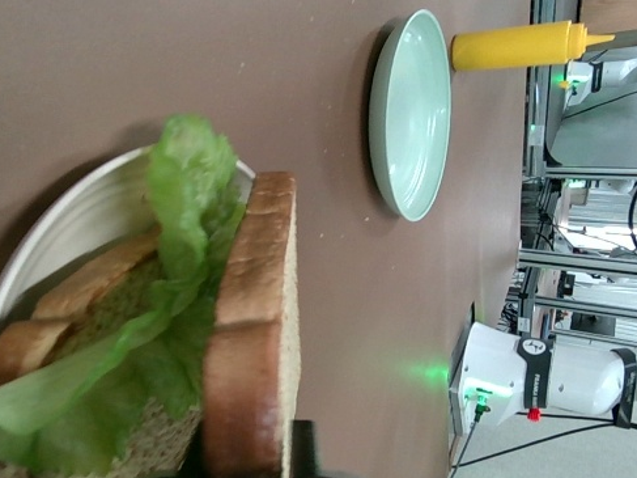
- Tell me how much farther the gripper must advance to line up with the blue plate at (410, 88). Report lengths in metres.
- 0.370 metres.
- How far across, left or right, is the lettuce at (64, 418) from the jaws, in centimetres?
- Left 5.6 centimetres.
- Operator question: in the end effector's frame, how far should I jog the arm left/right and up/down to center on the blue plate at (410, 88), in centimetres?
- Right 13.4 centimetres, then up 20.2 centimetres.
